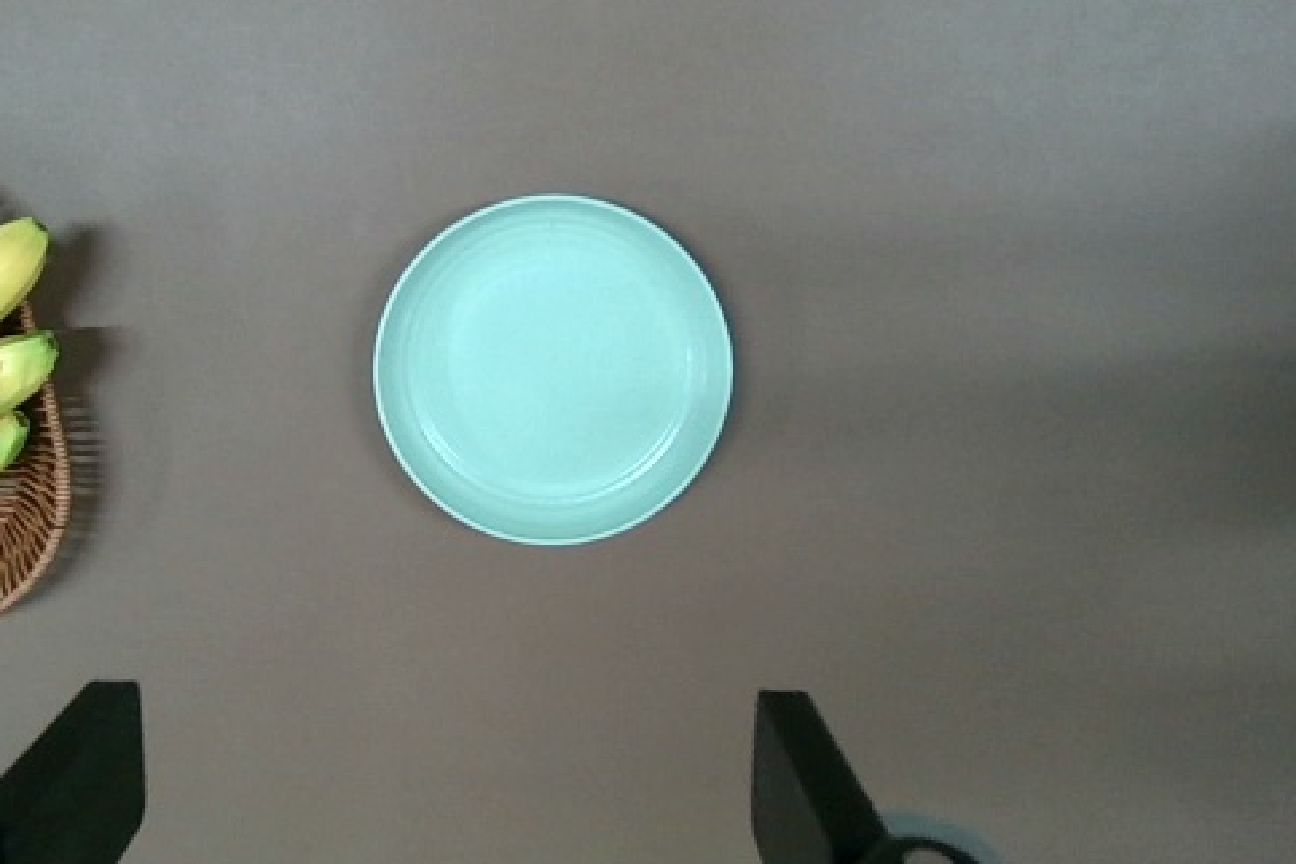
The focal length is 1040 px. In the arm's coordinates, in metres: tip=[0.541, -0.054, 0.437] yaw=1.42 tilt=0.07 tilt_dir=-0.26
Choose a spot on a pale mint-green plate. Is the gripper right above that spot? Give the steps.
Pale mint-green plate: at (551, 339)
Going straight down, the gripper lands at: (503, 346)
Error right in the picture ≈ 0.028 m
Error up in the picture ≈ 0.003 m
Picture right, in the arm's axes = (cos(yaw), sin(yaw)) = (cos(1.42), sin(1.42)) = (0.150, 0.989)
Picture up, in the arm's axes = (-sin(yaw), cos(yaw)) = (-0.989, 0.150)
Move = error right × picture right + error up × picture up = 0.028 × (0.150, 0.989) + 0.003 × (-0.989, 0.150) = (0.001, 0.028) m
Target = tip + move = (0.541, -0.054) + (0.001, 0.028) = (0.542, -0.026) m
Distance to move = √(0.001² + 0.028²) = 0.028 m
Lined up (within 0.02 m)? 0.028 ≥ 0.02, so no
